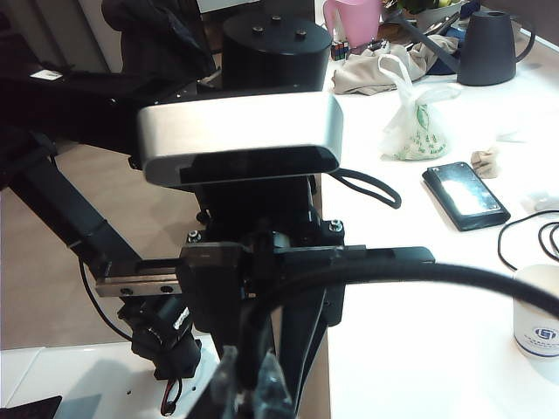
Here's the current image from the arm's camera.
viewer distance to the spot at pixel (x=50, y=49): 4.2 metres
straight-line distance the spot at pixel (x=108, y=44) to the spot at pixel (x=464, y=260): 5.0 metres
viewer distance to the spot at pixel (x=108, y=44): 4.6 metres
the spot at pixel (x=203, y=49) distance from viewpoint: 1.4 metres
